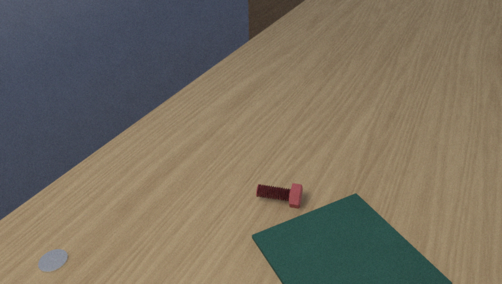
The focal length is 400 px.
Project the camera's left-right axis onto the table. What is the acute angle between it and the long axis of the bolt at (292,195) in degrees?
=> 14
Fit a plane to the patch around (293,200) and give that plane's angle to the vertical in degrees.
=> 30
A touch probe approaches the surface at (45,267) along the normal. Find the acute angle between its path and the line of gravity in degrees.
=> 1
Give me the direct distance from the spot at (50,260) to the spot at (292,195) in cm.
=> 19.6
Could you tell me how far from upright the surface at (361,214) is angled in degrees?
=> 90
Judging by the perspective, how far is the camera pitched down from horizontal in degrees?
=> 35
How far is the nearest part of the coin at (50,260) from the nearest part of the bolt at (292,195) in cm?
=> 15.7
